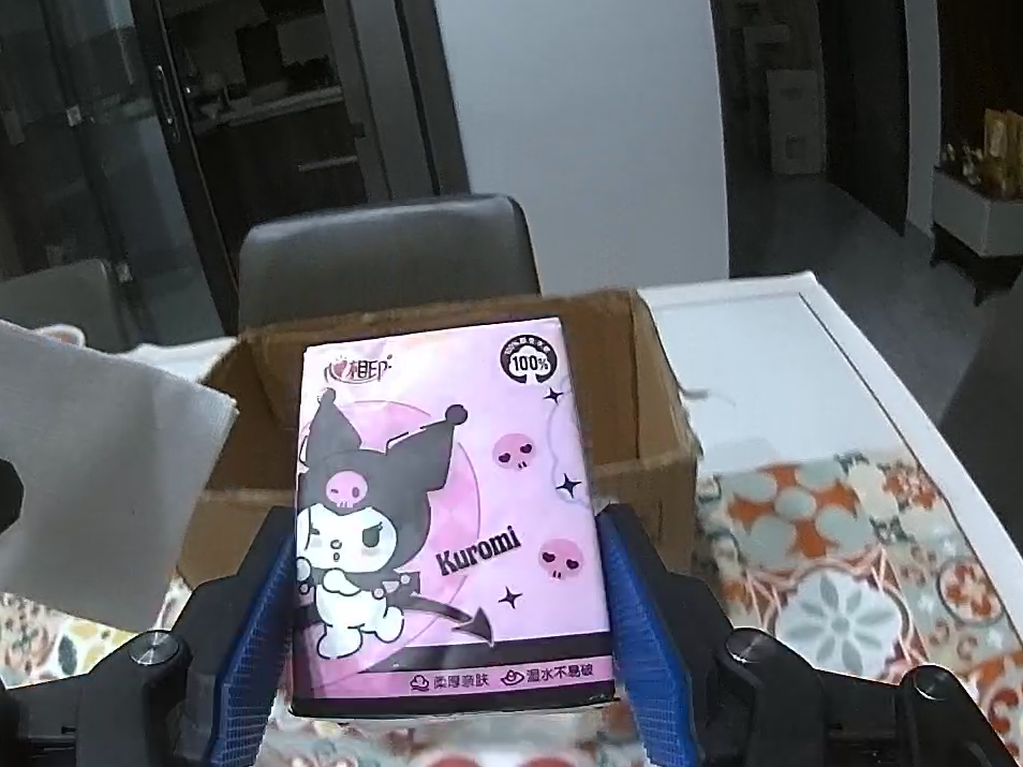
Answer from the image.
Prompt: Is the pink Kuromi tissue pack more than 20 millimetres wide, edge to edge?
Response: Yep.

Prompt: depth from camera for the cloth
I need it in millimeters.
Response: 140

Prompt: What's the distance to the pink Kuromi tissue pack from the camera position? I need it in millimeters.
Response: 112

